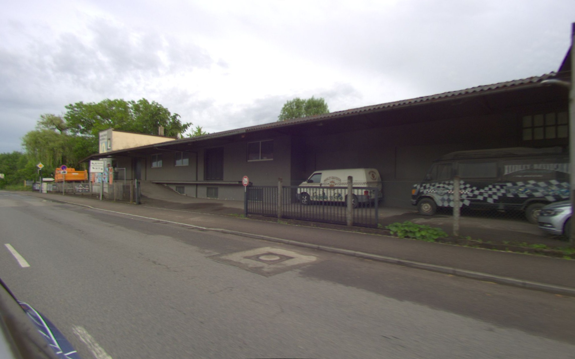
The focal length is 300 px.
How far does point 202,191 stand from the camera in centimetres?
2407

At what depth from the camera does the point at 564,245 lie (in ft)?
21.2

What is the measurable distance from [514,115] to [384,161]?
5522 mm

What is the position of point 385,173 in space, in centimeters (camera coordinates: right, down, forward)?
(526, -22, 1528)

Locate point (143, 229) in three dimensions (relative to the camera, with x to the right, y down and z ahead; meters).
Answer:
(-5.12, 1.83, 10.95)

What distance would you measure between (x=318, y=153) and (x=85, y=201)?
74.2ft

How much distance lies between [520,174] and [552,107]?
353 centimetres

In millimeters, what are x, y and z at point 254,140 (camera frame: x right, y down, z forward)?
(-1840, -2324, 18947)

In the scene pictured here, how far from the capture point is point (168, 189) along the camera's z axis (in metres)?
27.9

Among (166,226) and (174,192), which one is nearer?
(166,226)

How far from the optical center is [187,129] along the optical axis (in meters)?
52.3

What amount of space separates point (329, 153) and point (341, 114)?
257 inches

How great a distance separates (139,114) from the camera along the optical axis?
48663mm

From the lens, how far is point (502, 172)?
395 inches

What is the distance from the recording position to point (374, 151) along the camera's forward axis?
15749 millimetres

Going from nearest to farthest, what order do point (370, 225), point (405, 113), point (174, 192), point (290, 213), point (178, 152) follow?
point (370, 225) → point (290, 213) → point (405, 113) → point (178, 152) → point (174, 192)

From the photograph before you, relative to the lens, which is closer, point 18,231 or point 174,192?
point 18,231

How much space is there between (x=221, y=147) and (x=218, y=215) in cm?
920

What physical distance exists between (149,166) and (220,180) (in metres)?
12.2

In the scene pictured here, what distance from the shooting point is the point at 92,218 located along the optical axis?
48.1 feet

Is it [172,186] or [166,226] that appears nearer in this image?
[166,226]

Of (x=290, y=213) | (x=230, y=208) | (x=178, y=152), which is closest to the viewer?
(x=290, y=213)

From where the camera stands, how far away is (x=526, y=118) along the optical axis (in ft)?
37.9
